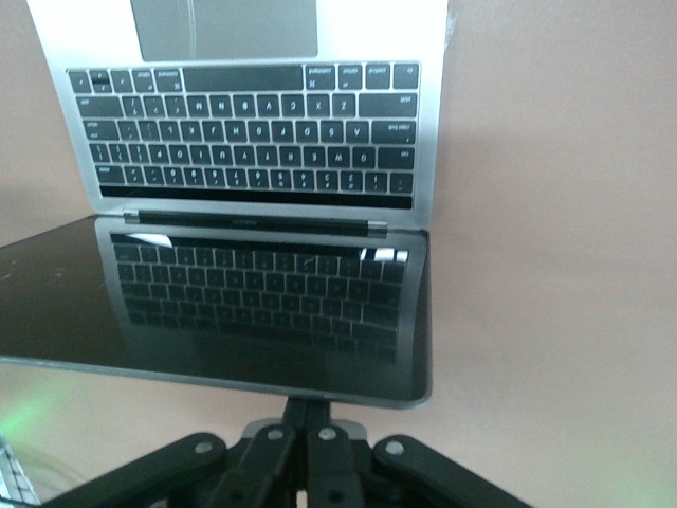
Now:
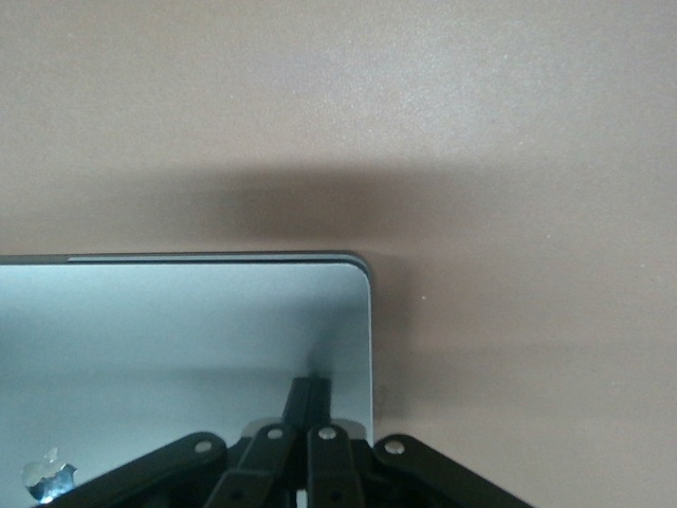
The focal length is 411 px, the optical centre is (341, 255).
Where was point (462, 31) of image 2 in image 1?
out of view
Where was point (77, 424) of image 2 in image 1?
[243, 46]
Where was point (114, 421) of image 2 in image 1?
[268, 41]
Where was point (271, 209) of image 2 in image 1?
out of view
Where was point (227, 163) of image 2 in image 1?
out of view
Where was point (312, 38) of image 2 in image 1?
out of view
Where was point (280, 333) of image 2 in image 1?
out of view
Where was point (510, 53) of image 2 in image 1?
out of view
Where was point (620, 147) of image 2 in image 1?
out of view
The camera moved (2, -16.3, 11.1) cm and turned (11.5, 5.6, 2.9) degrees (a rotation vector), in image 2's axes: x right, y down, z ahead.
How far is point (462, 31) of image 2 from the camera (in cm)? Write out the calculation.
In image 1: out of view, so can't triangulate
Depth ≈ 14.3 cm
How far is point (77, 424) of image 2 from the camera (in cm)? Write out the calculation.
In image 1: (243, 46)
Lens distortion: small
Without the rotation = (243, 46) rotated by (-11.5, -5.6, -2.9) degrees = (200, 143)
Shift in y = 143 − 424 = -281 px
Pixels from centre = 143 − 255 = -112 px
Depth = (focal length × move down − pixels from centre × move ahead) ÷ shift = (411 × (-16.3) − (-112) × 11.1) ÷ (-281) = (-6699.3 − (-1243.2)) ÷ (-281) = -5456.1 ÷ (-281) = 19.4 cm
